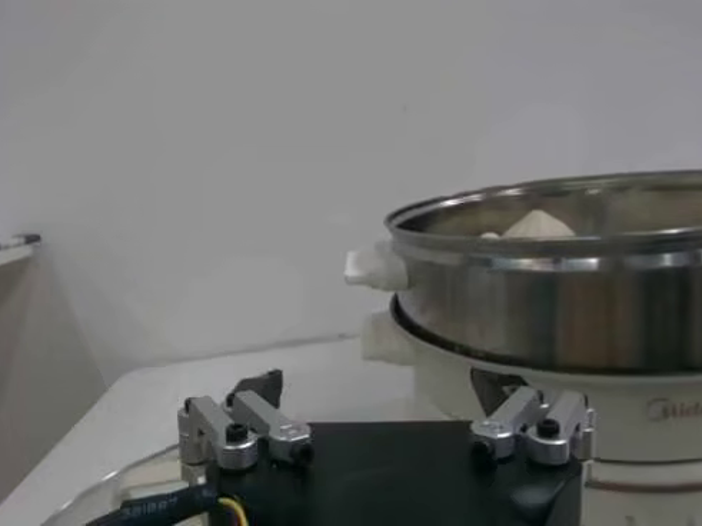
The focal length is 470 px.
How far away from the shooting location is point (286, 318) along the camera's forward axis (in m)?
0.70

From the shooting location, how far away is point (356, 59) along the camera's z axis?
0.62 meters

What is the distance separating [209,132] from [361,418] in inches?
16.47

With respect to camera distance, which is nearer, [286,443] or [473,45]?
[286,443]

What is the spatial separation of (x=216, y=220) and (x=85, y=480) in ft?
1.15

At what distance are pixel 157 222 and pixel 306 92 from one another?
0.27 m

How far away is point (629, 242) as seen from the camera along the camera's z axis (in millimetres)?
217

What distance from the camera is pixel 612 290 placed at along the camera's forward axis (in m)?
0.23

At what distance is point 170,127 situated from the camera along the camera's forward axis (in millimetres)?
629

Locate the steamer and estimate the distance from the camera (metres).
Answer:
[606, 286], 0.226 metres

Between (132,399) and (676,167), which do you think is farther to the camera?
(676,167)

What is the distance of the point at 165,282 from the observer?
2.228 ft

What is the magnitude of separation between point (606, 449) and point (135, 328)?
0.64 metres

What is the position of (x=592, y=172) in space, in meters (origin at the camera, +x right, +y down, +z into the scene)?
(0.352, -0.132, 0.681)

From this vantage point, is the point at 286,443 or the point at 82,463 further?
the point at 82,463

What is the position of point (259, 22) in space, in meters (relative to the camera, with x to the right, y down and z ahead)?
(-0.118, -0.310, 0.605)

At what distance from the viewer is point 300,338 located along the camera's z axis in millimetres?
715

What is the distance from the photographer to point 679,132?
0.67 m
